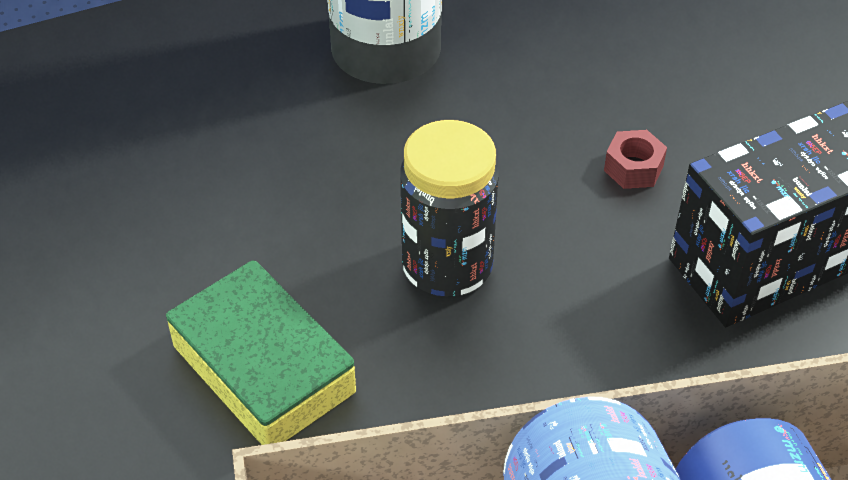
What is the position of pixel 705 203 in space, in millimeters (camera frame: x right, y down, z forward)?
(179, -23, 843)

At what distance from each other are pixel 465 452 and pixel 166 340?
254 millimetres

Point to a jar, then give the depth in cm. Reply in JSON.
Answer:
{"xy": [448, 207], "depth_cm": 82.1}

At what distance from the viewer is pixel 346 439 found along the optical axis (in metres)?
0.684

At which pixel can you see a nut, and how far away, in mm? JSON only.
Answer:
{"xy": [634, 169], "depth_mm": 945}

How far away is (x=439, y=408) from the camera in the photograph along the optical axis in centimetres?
83.8

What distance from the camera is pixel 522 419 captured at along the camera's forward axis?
69.9 cm

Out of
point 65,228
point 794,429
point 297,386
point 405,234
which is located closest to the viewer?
point 794,429

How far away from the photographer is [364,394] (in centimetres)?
84.5

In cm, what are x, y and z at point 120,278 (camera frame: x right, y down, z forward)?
(-20.8, 2.6, 90.6)

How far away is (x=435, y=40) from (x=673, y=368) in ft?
1.088

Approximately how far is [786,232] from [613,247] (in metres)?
0.137

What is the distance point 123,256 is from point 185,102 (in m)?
0.156

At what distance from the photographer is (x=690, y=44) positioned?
3.482 feet

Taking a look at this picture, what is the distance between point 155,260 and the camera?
91.7 cm

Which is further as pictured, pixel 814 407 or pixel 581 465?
pixel 814 407

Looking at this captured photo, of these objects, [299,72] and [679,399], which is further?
[299,72]

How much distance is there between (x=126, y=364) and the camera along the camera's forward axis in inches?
33.86

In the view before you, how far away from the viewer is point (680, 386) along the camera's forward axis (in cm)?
70.5
